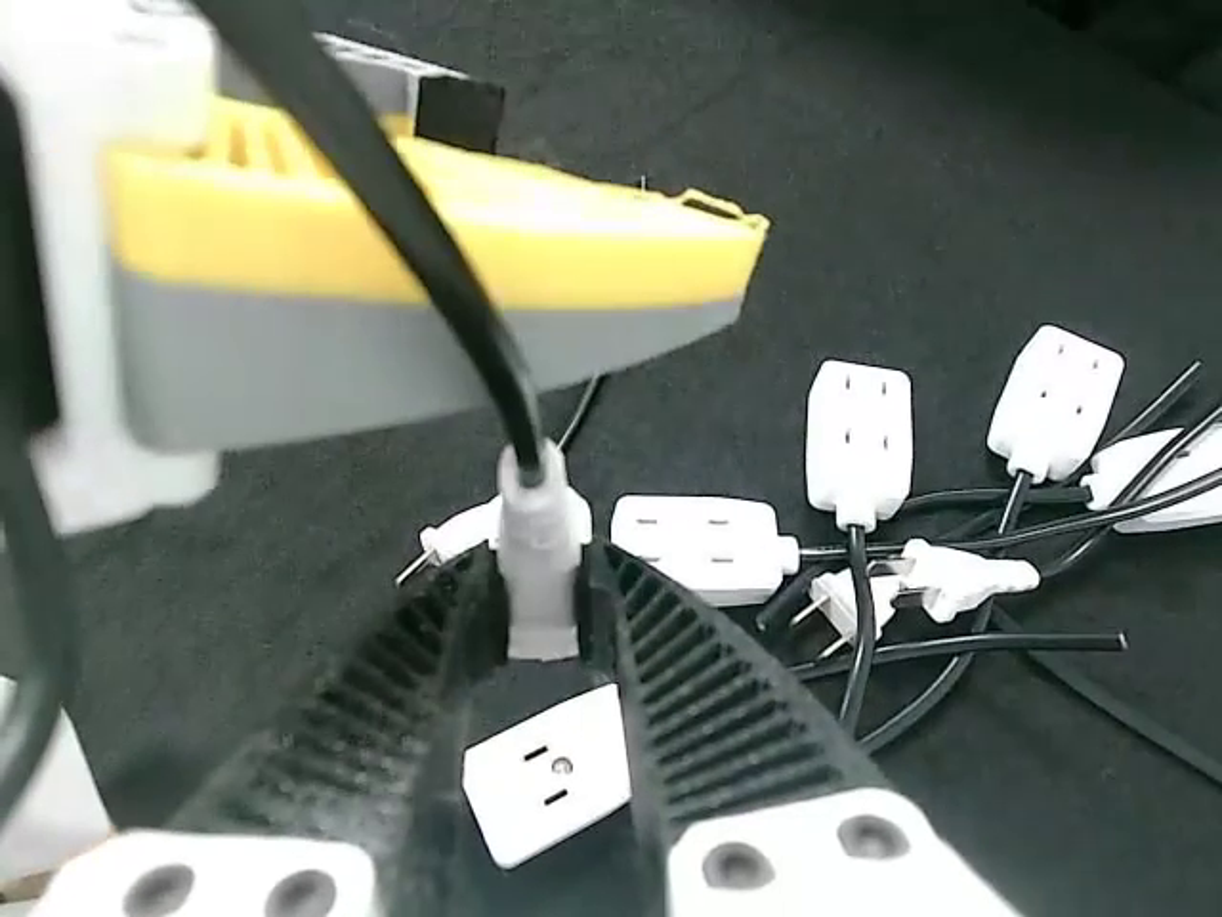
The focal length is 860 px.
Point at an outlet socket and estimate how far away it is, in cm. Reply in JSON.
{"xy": [547, 768], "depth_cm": 21.8}
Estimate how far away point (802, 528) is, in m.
0.27
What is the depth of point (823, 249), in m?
0.33
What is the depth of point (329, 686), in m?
0.10
